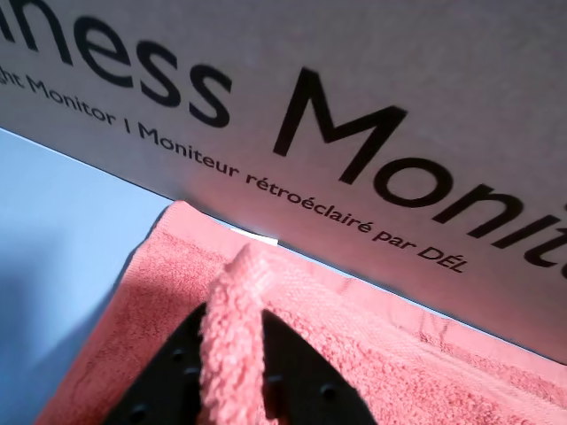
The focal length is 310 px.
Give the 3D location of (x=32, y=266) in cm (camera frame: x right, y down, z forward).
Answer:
(-11.2, 1.7, 15.3)

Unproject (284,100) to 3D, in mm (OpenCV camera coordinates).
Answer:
(9, -45, 105)

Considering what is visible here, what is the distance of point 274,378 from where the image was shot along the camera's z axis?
0.271ft

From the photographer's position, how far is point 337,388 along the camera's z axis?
7.8 centimetres

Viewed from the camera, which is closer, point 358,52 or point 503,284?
point 358,52

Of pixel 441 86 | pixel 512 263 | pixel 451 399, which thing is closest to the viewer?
pixel 441 86

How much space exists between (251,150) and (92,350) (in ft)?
0.366

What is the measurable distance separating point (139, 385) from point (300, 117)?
96 mm

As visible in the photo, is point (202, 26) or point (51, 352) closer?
point (202, 26)

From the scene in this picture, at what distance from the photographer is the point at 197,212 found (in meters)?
0.174

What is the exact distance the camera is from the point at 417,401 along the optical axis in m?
0.158

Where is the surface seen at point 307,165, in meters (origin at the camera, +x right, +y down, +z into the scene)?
(0.020, -0.028, 0.125)

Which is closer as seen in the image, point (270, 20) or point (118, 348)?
point (270, 20)

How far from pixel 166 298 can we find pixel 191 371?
2.92 inches

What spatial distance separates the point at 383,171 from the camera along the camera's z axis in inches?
4.54

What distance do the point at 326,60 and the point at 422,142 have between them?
4.1cm

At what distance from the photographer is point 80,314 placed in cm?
14.7

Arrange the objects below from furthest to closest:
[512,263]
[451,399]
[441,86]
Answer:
1. [451,399]
2. [512,263]
3. [441,86]

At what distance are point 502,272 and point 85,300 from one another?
0.641 feet

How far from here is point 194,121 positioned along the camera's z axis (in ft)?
0.417

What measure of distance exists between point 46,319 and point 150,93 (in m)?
0.113

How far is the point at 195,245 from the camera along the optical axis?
0.548ft

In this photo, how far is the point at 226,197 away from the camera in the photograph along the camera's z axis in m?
0.163
